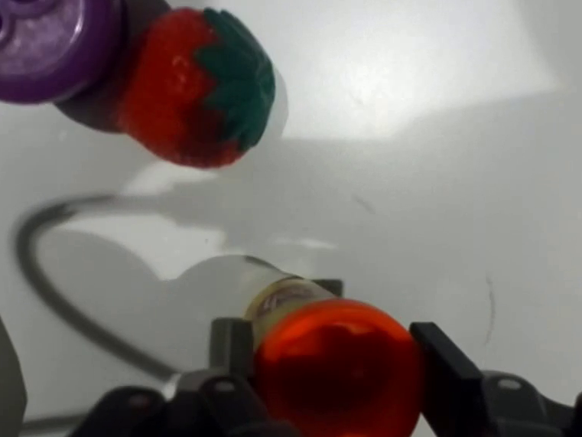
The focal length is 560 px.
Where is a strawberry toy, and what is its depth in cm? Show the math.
Location: (198, 88)
Edge pixels: (134, 61), (270, 113)
Apparent size = sqrt((270 - 134)**2 + (113 - 61)**2) = 146 px
Physical size ~ 3.9 cm
Distance from the camera = focal length * physical size / apparent size = 560 * 3.9 / 146 = 15.0 cm
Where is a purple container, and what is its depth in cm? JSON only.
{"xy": [22, 49], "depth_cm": 12.2}
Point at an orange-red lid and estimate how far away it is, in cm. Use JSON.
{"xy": [339, 390], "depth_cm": 15.4}
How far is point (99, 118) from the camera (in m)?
0.18
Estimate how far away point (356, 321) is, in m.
0.15
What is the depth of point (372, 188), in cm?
20.3
